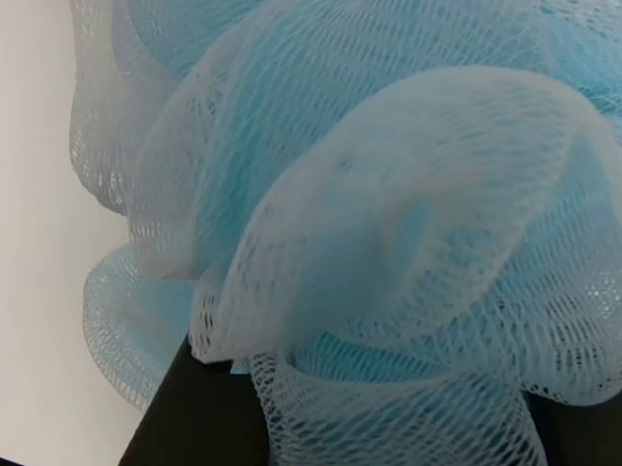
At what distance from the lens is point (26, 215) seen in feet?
0.632

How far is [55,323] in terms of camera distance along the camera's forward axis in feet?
0.681

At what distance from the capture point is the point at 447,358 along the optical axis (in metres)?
0.076

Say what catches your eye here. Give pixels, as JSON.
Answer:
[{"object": "mesh", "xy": [378, 214]}]

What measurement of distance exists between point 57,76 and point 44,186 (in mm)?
38

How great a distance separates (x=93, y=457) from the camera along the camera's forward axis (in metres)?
0.230

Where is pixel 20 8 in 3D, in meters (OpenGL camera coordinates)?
(-0.087, 0.068, -0.168)

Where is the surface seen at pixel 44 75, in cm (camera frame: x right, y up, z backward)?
(-8.3, 4.9, -17.5)

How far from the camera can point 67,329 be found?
20.8 centimetres

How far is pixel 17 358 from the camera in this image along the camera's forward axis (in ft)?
0.704

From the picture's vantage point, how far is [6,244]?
197 mm

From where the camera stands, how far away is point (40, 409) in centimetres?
22.3
